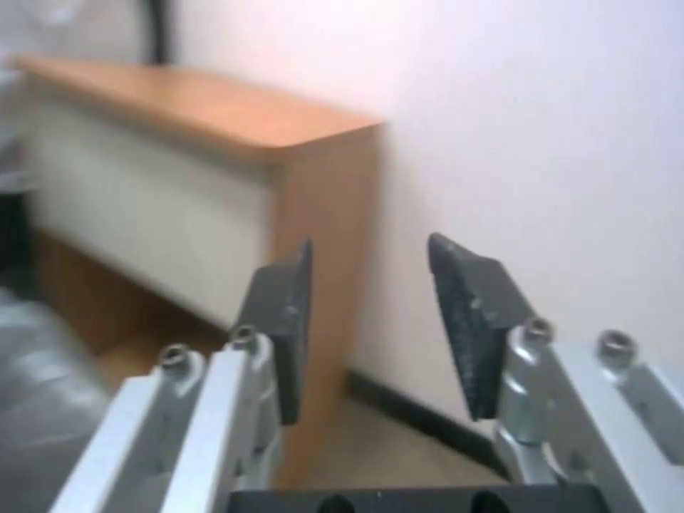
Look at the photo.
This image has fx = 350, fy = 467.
[request] quick q: the spot at pixel (429, 313) under 1500 millimetres from the cam? True or false?
[reply] True
[request] Say which is nearer to the lens: the spot at pixel (641, 66) or the spot at pixel (407, 408).
[reply] The spot at pixel (641, 66)
[request] camera to the spot at pixel (416, 421) distance pls
[reply] Roughly 716 millimetres
[request] What depth would a depth sensor at the camera report for the spot at pixel (561, 127)?
[reply] Roughly 493 millimetres
